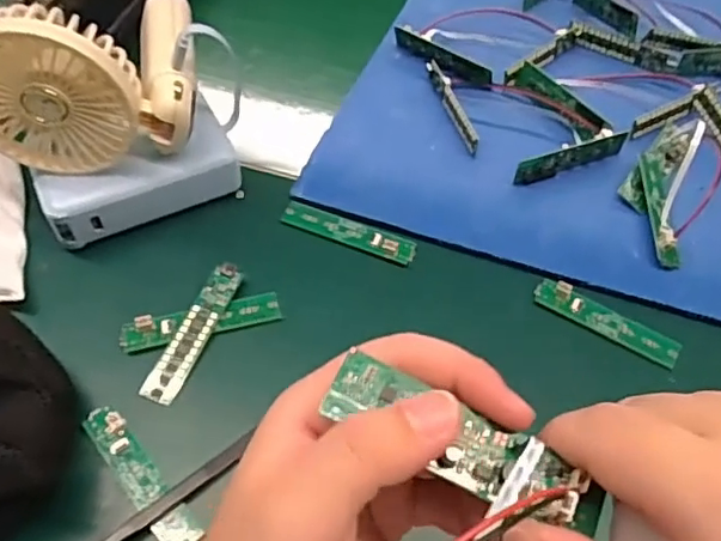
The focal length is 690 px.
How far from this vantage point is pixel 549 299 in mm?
392

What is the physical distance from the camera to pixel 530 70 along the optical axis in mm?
482

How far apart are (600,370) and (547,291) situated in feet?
0.176

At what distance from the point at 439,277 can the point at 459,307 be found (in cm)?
2.2

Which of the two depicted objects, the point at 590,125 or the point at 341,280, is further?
the point at 590,125

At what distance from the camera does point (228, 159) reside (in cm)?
41.6

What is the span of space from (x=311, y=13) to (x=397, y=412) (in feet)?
1.450

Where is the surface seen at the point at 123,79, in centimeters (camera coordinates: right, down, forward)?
(-12.2, -9.8, 36.2)

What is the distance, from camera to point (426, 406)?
18.1 cm

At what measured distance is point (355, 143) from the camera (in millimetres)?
458

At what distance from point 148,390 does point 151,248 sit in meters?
0.099

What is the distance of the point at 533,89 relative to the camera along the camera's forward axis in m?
0.484

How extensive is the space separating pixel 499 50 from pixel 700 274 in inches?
8.44

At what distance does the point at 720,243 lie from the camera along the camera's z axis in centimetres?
41.2

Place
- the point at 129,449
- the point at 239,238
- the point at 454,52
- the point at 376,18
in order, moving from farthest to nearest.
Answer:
the point at 376,18
the point at 454,52
the point at 239,238
the point at 129,449

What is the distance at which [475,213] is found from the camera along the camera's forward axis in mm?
427

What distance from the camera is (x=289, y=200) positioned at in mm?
434

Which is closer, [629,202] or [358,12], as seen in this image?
[629,202]

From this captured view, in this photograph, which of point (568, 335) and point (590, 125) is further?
point (590, 125)

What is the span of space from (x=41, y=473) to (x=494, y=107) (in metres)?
0.354

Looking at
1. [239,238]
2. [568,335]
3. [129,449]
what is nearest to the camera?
[129,449]

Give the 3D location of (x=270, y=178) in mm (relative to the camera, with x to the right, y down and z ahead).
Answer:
(-57, -58, 443)

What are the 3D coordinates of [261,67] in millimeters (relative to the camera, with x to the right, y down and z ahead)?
(-72, -148, 505)
